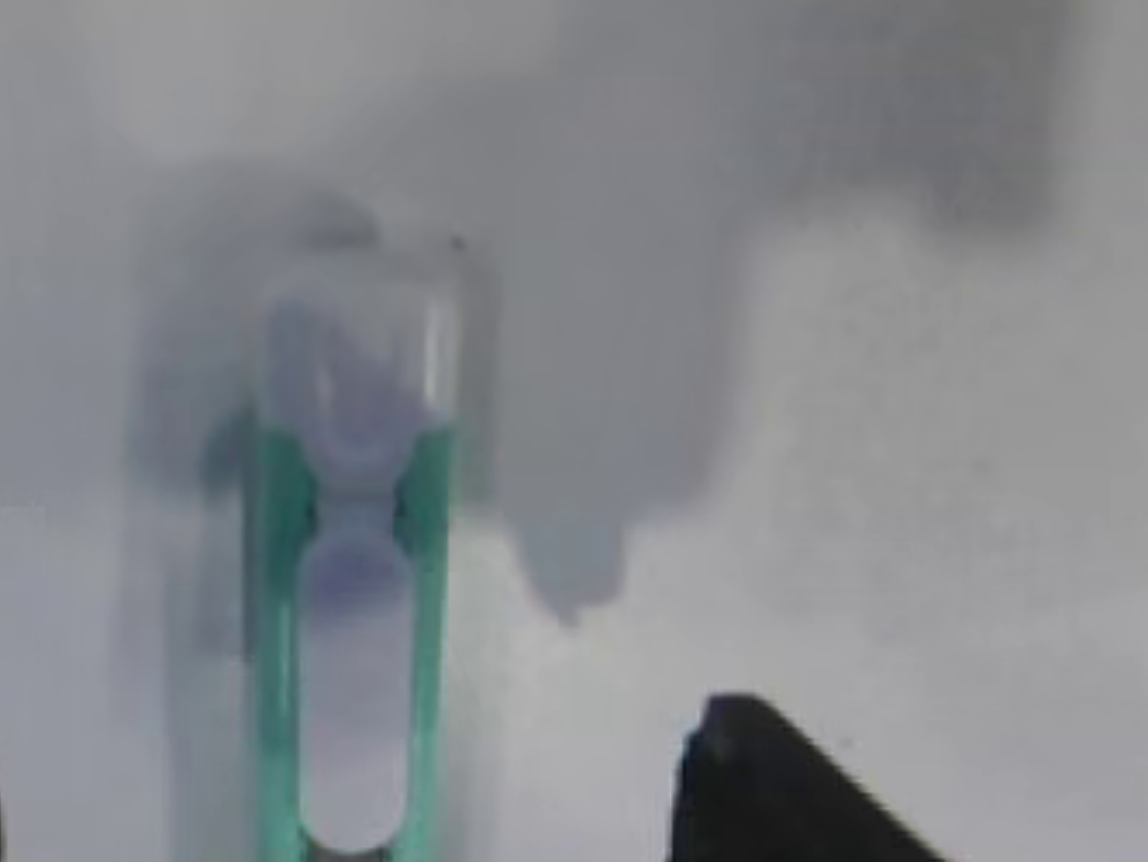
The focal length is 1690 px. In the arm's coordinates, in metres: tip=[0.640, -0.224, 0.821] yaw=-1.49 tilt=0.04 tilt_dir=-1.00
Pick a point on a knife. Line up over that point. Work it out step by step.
Knife: at (346, 774)
Going straight down, the gripper lands at: (319, 656)
Offset right in the image ≈ 0.002 m
Offset up in the image ≈ -0.010 m
Image right, in the arm's axes = (cos(yaw), sin(yaw)) = (cos(-1.49), sin(-1.49)) = (0.081, -0.997)
Image up, in the arm's axes = (-sin(yaw), cos(yaw)) = (0.997, 0.081)
Move = offset right × image right + offset up × image up = 0.002 × (0.081, -0.997) + (-0.010) × (0.997, 0.081) = (-0.010, -0.003) m
Goal = tip + move = (0.640, -0.224) + (-0.010, -0.003) = (0.630, -0.227) m
Distance to move = √((-0.010)² + (-0.003)²) = 0.010 m
Already lined up (within 0.02 m)? 0.010 < 0.02, so yes
